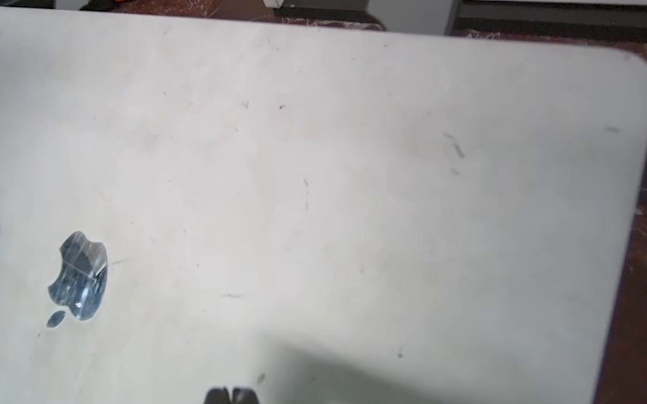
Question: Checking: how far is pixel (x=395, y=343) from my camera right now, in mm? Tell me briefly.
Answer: It's about 111 millimeters away.

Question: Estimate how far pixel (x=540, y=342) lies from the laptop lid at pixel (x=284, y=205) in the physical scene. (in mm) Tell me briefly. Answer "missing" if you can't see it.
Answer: About 70 millimeters apart.

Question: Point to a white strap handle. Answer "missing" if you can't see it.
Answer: missing

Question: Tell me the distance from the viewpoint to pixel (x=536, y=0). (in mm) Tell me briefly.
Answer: 279 millimeters or so.

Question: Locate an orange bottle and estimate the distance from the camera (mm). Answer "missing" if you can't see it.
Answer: missing

